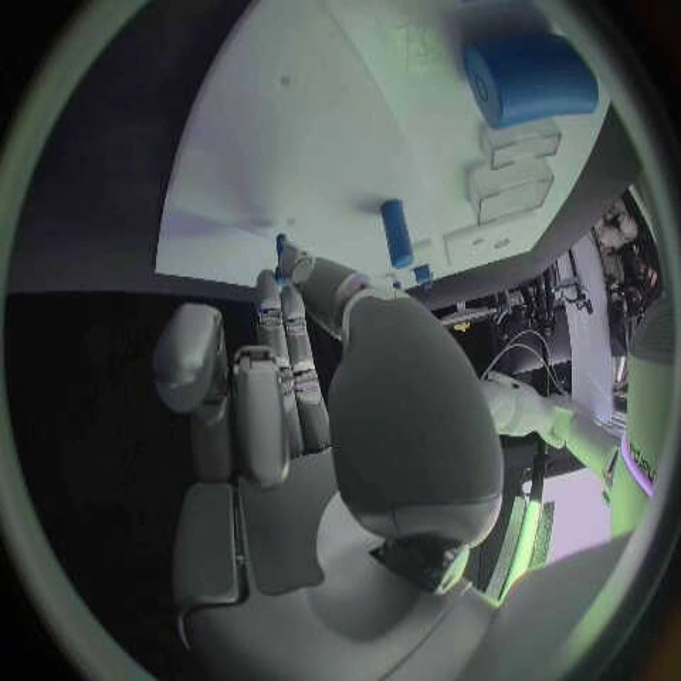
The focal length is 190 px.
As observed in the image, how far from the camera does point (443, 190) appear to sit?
4.73 inches

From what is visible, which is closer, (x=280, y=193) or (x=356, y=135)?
(x=356, y=135)

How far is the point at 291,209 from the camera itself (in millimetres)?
120

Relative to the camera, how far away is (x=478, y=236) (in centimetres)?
17.1

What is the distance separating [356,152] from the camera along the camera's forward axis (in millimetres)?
87

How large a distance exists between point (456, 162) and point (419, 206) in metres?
0.05

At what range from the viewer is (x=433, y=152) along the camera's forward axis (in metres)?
0.09

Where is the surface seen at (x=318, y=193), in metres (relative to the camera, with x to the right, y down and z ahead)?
(-0.012, -0.077, 0.112)

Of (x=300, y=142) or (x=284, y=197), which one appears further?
(x=284, y=197)

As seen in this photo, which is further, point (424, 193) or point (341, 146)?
point (424, 193)

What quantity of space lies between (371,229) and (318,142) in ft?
0.29

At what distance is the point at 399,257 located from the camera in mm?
114

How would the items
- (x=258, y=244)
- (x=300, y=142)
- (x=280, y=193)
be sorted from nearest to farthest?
(x=300, y=142)
(x=280, y=193)
(x=258, y=244)

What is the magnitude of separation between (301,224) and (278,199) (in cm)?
3.1

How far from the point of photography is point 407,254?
113 mm

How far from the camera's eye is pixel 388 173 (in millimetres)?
103

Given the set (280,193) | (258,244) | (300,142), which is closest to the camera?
(300,142)

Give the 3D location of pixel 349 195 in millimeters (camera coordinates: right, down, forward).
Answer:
(9, -79, 117)

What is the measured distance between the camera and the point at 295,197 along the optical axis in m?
0.11

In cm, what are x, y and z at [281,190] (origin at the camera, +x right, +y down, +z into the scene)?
(-3.5, -7.5, 10.4)

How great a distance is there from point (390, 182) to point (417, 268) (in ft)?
0.51

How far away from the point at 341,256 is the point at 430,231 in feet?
0.33
